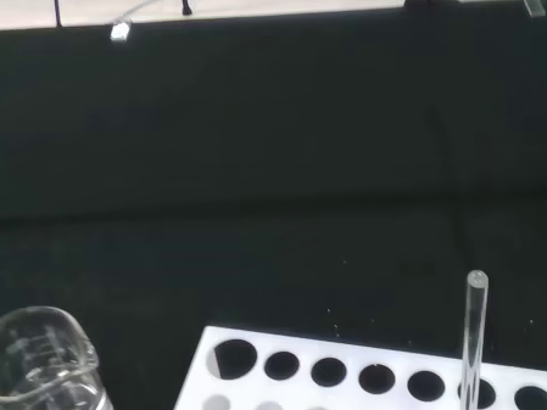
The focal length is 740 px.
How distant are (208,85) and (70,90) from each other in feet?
0.49

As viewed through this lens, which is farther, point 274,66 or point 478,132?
point 274,66

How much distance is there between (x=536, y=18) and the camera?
862 millimetres

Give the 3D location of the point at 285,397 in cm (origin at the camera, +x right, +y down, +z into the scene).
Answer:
(0.7, 11.0, 42.9)

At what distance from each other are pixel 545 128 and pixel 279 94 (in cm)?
27.3

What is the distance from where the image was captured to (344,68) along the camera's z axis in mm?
817

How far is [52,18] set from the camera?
2436 mm

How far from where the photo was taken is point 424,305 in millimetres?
575

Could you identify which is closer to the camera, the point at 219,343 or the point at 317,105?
the point at 219,343

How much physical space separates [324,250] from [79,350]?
23.1cm

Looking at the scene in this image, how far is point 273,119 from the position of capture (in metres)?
0.76

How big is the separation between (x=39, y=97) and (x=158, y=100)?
0.13 m

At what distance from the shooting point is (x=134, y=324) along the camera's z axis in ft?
1.92

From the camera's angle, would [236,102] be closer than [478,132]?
No

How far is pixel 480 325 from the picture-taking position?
0.972 ft

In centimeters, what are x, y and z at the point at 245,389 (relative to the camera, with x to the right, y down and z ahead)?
(-1.6, 10.7, 43.5)

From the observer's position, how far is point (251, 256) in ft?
2.06

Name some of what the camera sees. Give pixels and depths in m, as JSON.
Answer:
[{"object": "rod", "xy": [472, 357], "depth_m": 0.314}]
